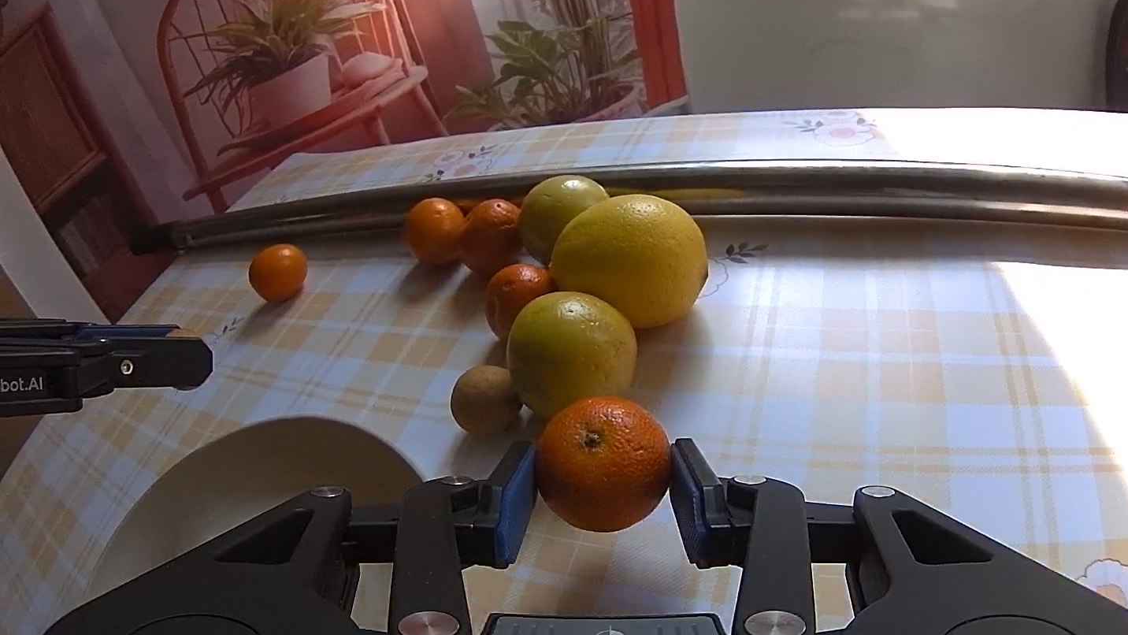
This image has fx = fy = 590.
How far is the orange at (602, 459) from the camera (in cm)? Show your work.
Physical size: about 3.2 cm
Endpoints: (602, 397), (602, 531)
Size in pixels = 531 - 397 = 134 px
Depth = focal length * physical size / size in pixels = 590 * 3.2 / 134 = 14.1 cm
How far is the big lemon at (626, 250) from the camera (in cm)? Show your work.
Physical size: about 5.8 cm
Endpoints: (571, 222), (701, 289)
Size in pixels = sqrt((701 - 571)^2 + (289 - 222)^2) = 146 px
Depth = focal length * physical size / size in pixels = 590 * 5.8 / 146 = 23.4 cm
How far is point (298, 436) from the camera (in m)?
0.216
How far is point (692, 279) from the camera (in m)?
0.226
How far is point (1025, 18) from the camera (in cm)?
93.6
